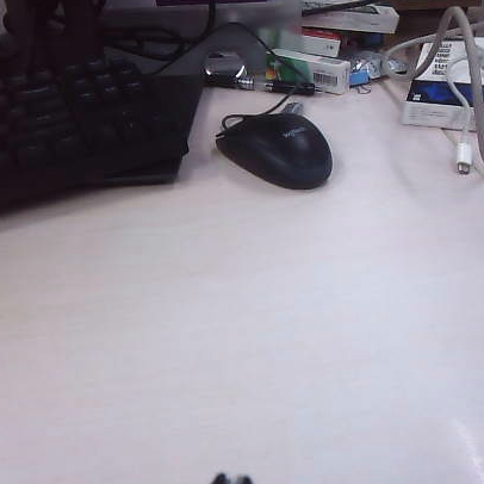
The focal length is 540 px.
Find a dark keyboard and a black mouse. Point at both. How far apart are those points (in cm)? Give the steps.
Dark keyboard: pixel (13, 122), depth ≈ 39.8 cm
Black mouse: pixel (279, 148), depth ≈ 39.4 cm
Offset in the image plane ≈ 19.5 cm
Depth offset = 39.8 - 39.4 = 0.4 cm
Straight-line distance = sqrt(offset in the image plane^2 + depth offset^2) = sqrt(19.5^2 + 0.4^2) = 19.5 cm
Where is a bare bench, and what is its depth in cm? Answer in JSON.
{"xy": [289, 336], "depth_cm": 28.6}
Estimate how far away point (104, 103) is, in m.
0.421
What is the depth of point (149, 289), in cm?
31.9
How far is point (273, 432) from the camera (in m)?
0.241
